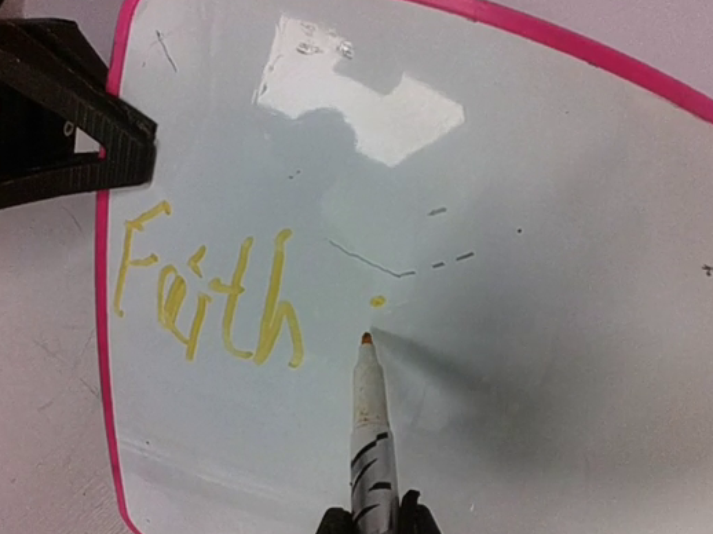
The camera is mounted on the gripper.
(1) Depth to the spot at [124, 97], please.
[A] 0.089 metres [B] 0.190 metres [C] 0.130 metres [D] 0.277 metres
Solution: C
(2) Compute the depth of the spot at [156, 134] in camera coordinates.
[A] 0.079 metres [B] 0.132 metres
Solution: B
(3) Which is farther from the spot the photo was taken from, the spot at [214, 142] or the spot at [80, 325]?
[A] the spot at [80, 325] [B] the spot at [214, 142]
Solution: A
